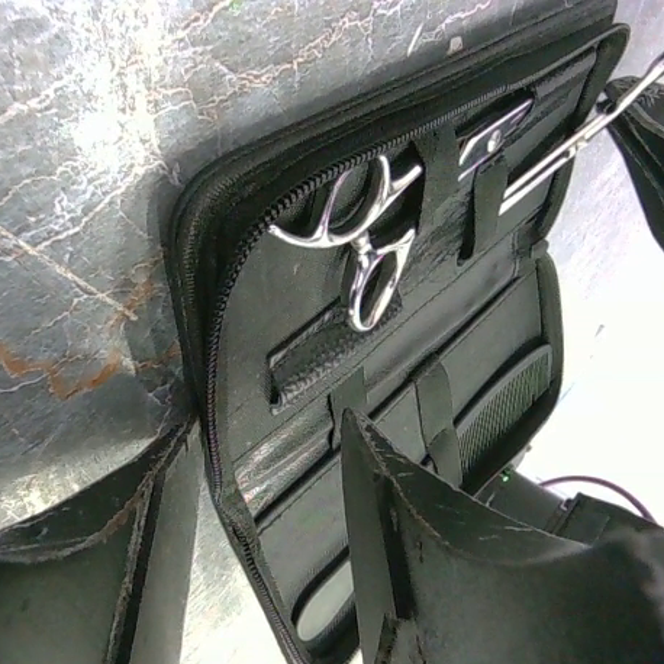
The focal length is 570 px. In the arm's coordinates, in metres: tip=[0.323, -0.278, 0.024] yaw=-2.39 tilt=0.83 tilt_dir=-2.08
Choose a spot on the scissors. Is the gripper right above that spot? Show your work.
Scissors: at (367, 289)
Spot straight below the gripper: (245, 403)
Offset right in the picture ≈ 0.042 m
Offset up in the picture ≈ 0.021 m
Picture right, in the arm's axes = (cos(yaw), sin(yaw)) = (cos(-2.39), sin(-2.39)) = (-0.731, -0.683)
Picture up, in the arm's axes = (-sin(yaw), cos(yaw)) = (0.683, -0.731)
Move = offset right * picture right + offset up * picture up = 0.042 * (-0.731, -0.683) + 0.021 * (0.683, -0.731) = (-0.016, -0.044) m
New position = tip + move = (0.323, -0.278) + (-0.016, -0.044) = (0.307, -0.322) m
Distance to move = sqrt((-0.016)^2 + (-0.044)^2) = 0.047 m
Lined up (within 0.02 m)? 0.047 >= 0.02, so no
